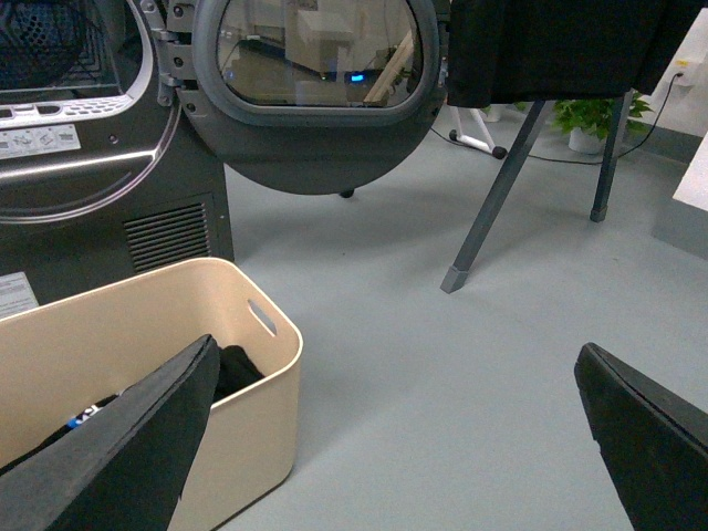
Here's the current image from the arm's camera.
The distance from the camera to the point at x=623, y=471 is 0.085 m.
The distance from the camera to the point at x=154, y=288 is 0.615 m.
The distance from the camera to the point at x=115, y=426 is 0.069 m.
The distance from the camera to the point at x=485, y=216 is 1.031 m.
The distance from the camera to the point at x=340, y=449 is 0.664 m.
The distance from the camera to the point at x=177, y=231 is 0.915 m.
